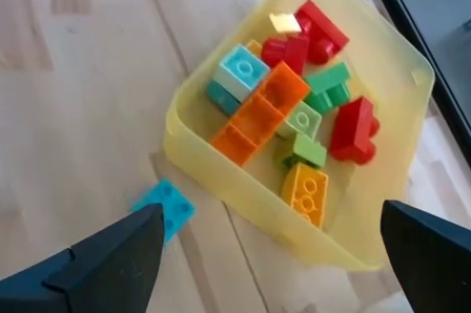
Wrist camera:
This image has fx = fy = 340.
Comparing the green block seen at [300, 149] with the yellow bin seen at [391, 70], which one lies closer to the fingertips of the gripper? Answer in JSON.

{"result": "green block"}

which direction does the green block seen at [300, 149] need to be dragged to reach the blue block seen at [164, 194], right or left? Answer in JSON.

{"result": "left"}

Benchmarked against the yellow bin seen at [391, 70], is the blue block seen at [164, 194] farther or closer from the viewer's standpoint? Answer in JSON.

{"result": "closer"}

